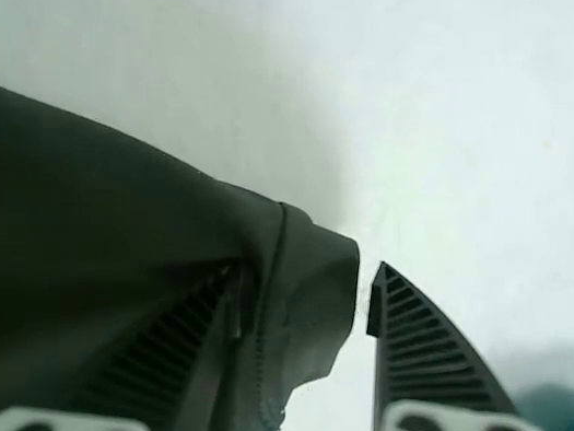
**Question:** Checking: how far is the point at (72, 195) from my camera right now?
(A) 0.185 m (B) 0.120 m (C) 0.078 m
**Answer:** (B)

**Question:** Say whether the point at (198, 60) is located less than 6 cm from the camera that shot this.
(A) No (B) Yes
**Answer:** (A)

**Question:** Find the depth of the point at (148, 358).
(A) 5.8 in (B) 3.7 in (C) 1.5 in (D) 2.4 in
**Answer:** (B)

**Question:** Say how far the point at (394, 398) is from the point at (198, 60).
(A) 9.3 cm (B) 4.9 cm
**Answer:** (A)

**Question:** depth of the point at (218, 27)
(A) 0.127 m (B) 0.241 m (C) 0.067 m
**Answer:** (A)

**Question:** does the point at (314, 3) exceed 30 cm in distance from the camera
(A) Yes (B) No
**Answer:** (B)

